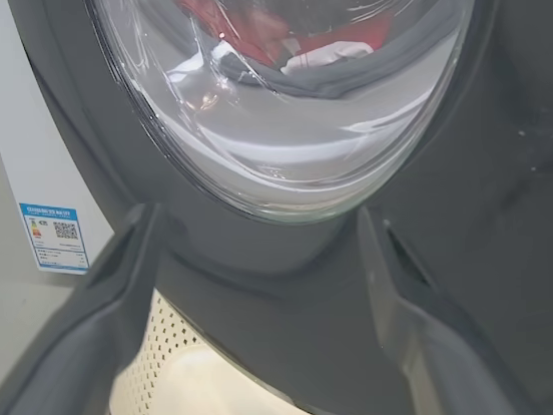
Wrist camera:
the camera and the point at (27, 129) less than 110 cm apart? yes
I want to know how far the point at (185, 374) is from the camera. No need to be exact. roughly 55 cm
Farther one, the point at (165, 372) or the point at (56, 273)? the point at (56, 273)
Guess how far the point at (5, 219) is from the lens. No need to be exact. roughly 72 cm
